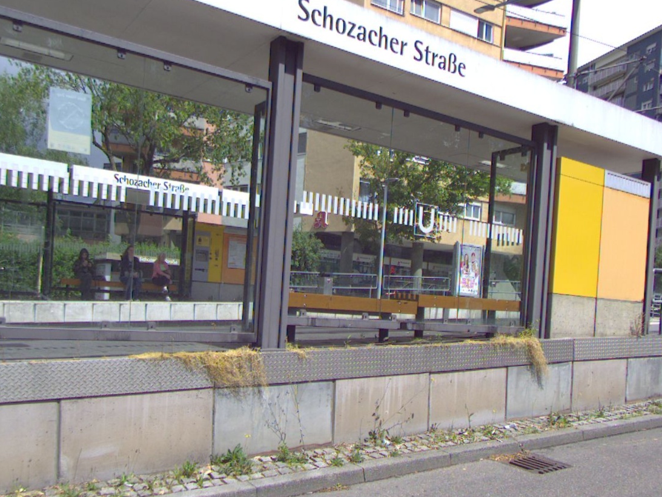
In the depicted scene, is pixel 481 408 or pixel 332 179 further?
pixel 332 179

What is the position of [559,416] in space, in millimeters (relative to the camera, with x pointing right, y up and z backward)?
(2509, -1793, -6766)

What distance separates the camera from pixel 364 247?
39.3m

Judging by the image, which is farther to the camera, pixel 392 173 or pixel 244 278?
pixel 392 173

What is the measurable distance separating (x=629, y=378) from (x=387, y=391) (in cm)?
431

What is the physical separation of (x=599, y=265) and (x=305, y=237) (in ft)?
73.2

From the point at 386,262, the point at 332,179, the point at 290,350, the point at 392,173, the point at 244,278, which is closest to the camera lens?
the point at 290,350

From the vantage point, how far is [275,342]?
5.09m

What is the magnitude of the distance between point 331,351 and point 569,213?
152 inches

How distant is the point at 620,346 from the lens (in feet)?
26.8

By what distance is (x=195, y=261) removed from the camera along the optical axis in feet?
53.1

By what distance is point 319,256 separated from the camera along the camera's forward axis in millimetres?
36977

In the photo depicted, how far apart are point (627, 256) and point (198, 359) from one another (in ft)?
20.6

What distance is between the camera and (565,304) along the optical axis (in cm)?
759

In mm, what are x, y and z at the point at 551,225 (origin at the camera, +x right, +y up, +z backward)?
(2573, 246, -7389)

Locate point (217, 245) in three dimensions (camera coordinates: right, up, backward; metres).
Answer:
(-3.20, 0.10, -16.60)

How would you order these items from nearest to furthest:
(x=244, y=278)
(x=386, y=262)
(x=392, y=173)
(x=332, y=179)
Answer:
(x=244, y=278), (x=392, y=173), (x=332, y=179), (x=386, y=262)

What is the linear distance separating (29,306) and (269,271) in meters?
8.81

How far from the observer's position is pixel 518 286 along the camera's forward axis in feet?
23.6

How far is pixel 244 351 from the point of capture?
4812 millimetres

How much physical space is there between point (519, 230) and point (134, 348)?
5.02m

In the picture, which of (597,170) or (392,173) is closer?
(597,170)

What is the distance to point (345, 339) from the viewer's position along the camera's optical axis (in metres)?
6.00
